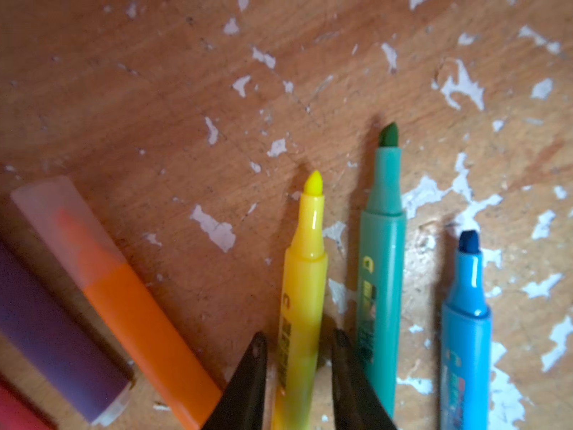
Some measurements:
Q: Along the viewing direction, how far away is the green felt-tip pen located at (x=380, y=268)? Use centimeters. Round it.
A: 8 centimeters
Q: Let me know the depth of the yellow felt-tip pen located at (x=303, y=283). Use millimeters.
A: 79 millimeters
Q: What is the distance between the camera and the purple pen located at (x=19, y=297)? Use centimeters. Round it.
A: 9 centimeters
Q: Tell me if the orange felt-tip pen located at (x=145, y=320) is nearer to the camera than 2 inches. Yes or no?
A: no
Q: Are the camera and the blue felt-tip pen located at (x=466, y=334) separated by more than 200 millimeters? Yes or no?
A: no
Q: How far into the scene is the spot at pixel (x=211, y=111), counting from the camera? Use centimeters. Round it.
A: 8 centimeters
